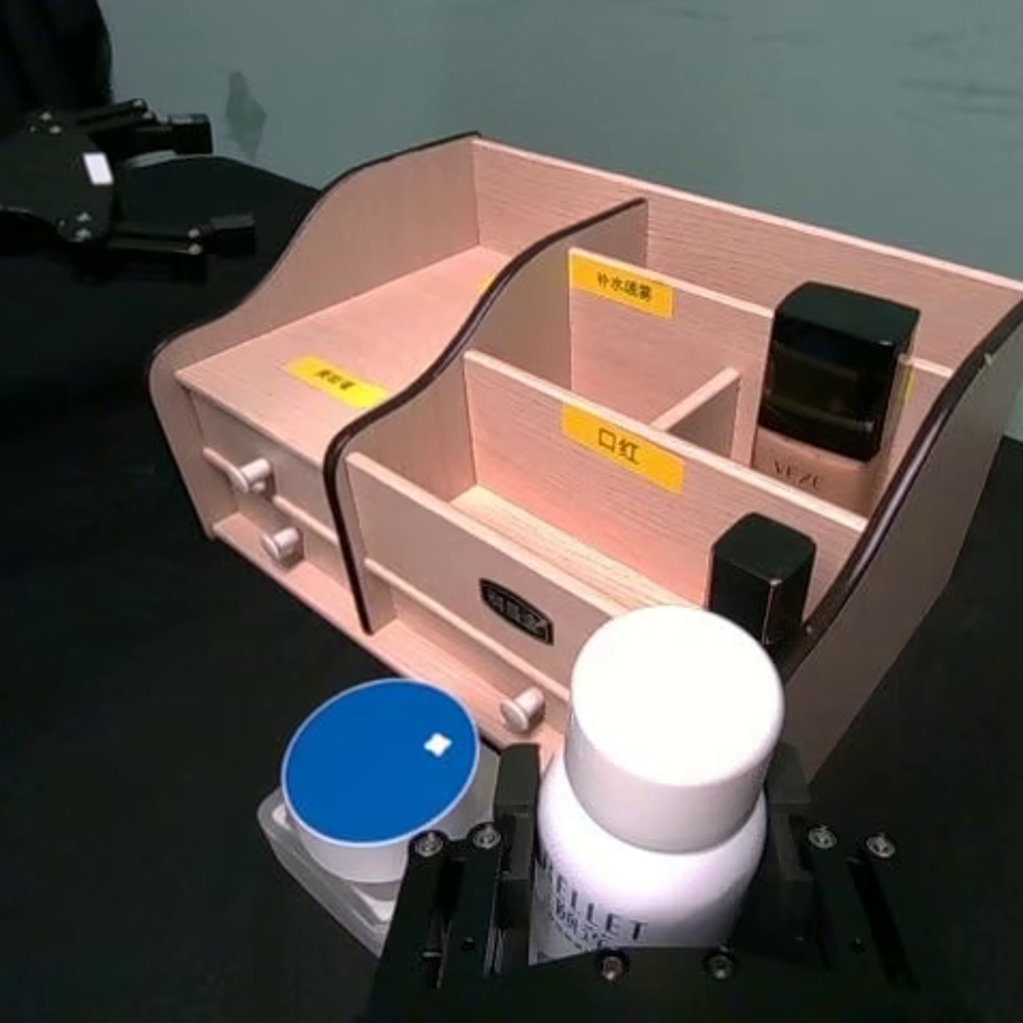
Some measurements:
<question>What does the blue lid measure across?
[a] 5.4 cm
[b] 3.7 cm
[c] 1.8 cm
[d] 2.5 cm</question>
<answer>[a]</answer>
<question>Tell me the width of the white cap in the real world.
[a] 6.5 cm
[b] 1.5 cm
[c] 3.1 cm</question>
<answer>[c]</answer>
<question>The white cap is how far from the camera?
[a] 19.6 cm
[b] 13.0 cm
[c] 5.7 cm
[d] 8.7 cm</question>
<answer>[b]</answer>
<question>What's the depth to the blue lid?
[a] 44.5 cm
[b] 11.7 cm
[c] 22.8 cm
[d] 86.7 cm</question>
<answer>[c]</answer>
